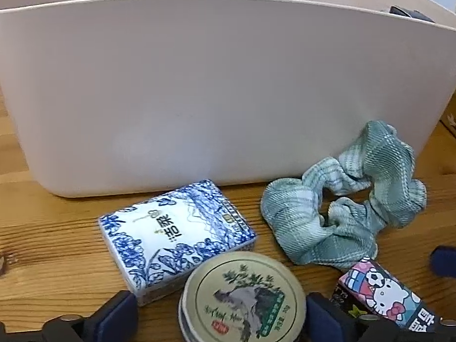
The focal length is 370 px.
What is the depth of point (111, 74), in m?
0.140
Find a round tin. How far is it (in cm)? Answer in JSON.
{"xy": [242, 303], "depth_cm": 13.6}
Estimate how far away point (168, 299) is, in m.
0.168
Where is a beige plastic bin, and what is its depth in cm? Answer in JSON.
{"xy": [146, 67], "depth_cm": 14.1}
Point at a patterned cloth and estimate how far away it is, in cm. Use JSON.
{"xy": [379, 160], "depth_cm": 17.3}
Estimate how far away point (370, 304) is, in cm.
14.9
